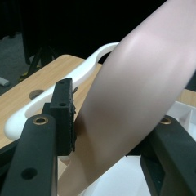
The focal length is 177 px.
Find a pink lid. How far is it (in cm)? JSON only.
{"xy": [146, 82], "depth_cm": 6.3}
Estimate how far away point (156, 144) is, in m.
0.070
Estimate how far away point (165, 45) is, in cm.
6.2
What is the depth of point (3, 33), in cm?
230.9
